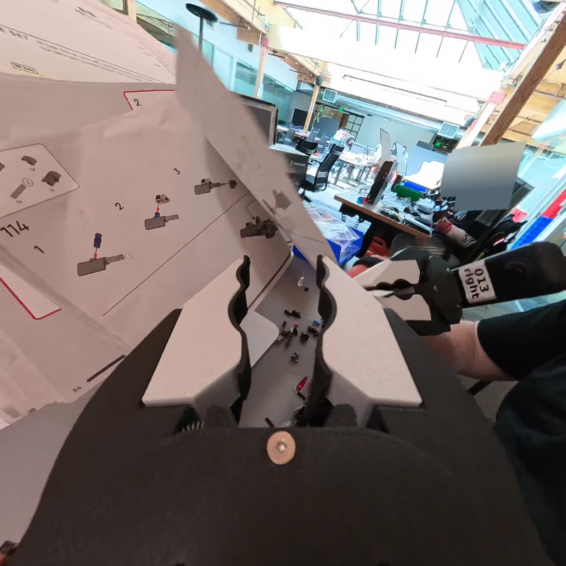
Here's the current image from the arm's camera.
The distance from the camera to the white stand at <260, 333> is 0.45 metres.
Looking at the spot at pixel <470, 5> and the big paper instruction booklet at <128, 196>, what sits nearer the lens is the big paper instruction booklet at <128, 196>.
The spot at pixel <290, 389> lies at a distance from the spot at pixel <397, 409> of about 0.35 metres.
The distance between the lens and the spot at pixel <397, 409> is 0.06 metres.
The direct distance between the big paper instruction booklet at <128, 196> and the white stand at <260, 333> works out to 0.32 metres.
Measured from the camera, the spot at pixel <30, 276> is 0.14 metres away.
